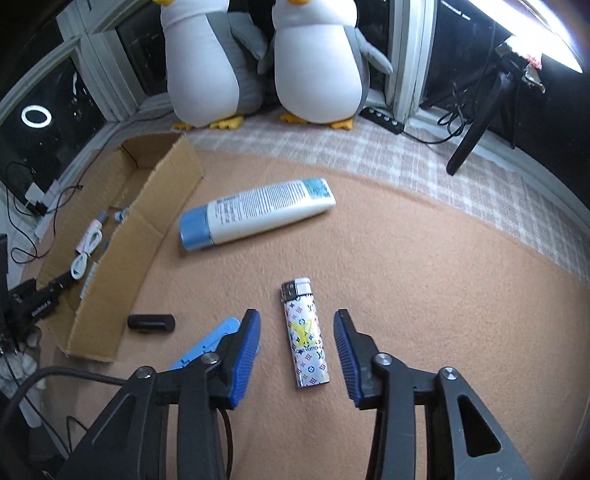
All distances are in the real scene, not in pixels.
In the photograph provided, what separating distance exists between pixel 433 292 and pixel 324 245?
0.346 ft

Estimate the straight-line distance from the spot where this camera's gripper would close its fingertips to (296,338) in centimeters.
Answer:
3.5

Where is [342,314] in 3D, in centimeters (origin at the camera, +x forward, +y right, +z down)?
(10.9, 2.3, 2.9)

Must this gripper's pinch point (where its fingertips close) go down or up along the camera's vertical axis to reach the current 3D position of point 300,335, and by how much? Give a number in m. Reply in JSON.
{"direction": "down", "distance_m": 0.021}

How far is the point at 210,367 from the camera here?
0.072 m

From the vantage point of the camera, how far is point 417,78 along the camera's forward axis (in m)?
0.209

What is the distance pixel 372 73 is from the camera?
0.272 metres

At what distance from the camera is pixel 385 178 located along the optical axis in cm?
22.8

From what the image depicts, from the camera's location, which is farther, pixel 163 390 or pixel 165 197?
pixel 165 197

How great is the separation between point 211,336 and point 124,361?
116 millimetres

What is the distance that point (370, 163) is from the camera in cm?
24.0

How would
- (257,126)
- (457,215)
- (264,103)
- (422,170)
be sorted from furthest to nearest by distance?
(264,103) → (257,126) → (422,170) → (457,215)

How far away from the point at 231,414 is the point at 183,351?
6.7cm

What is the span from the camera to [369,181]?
224 mm

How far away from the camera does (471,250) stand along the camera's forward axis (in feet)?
0.584

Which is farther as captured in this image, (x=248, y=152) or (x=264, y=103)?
(x=264, y=103)

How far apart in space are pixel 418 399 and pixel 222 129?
38.7 cm

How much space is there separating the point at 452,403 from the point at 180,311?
0.676 ft

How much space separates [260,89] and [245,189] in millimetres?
183

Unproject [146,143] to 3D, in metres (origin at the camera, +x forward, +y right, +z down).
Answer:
(0.238, -0.208, -0.156)

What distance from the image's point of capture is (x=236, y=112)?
11.39 inches

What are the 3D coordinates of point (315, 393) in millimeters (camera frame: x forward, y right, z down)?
(146, 14, 101)

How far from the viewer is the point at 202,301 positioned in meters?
0.186

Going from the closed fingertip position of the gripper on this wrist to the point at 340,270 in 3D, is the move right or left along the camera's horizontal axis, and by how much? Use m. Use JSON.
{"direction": "right", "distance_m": 0.036}

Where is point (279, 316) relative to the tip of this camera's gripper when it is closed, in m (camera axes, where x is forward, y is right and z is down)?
(0.045, -0.014, 0.011)

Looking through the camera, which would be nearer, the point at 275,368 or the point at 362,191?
the point at 275,368

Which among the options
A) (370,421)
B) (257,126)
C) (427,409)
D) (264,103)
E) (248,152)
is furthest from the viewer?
(264,103)
